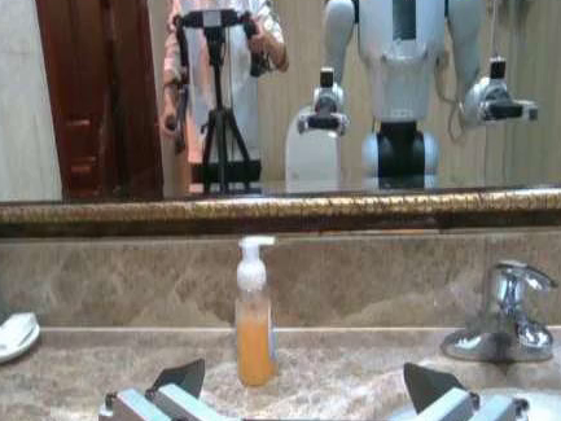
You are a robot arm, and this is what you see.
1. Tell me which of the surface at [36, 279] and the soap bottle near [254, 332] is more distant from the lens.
the surface at [36, 279]
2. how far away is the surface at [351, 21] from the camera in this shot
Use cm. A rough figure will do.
roughly 127 cm
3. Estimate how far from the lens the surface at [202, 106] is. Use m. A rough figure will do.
roughly 1.67 m
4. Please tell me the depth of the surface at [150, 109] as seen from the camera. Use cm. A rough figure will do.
roughly 190 cm
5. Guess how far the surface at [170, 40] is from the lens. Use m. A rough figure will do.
roughly 1.57 m
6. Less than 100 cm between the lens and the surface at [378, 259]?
yep
